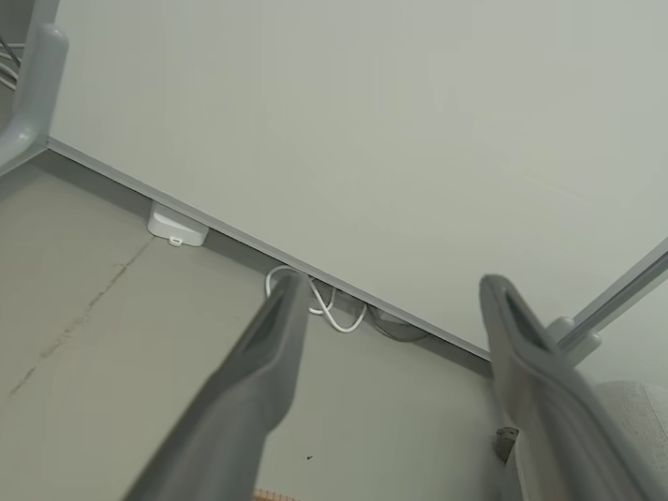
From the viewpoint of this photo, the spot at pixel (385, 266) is 82 centimeters away.
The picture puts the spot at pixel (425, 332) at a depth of 97 centimeters.
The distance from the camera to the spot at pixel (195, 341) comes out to 71 centimeters.
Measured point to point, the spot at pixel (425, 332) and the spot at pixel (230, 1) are 70 centimeters apart.
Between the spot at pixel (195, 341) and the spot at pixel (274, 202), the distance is 24 centimeters.
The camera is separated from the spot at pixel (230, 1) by 61 centimeters.
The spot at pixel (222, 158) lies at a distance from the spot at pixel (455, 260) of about 42 centimeters.
